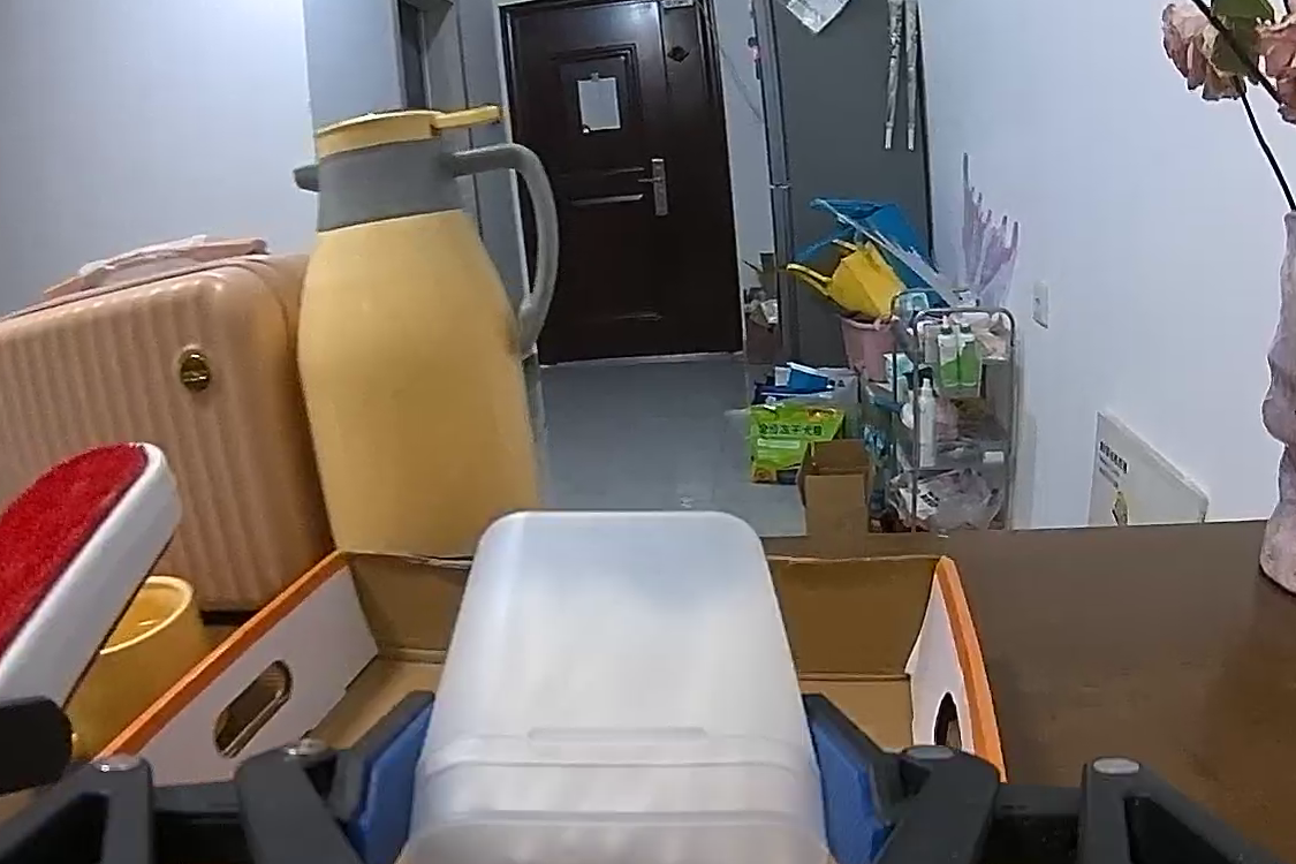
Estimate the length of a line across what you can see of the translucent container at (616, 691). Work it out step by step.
Actual size ≈ 5.4 cm
Opposite edges: (429, 728), (808, 728)
Size in pixels = 808 − 429 = 379 px
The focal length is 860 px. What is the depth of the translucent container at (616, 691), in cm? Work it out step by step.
Depth = focal length × actual size ÷ size in pixels = 860 × 5.4 ÷ 379 = 12.3 cm
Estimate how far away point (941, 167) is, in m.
2.441
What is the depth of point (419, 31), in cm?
353.7
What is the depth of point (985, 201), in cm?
198.8
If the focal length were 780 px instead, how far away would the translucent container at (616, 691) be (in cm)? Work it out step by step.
Depth = focal length × actual size ÷ size in pixels = 780 × 5.4 ÷ 379 = 11.1 cm
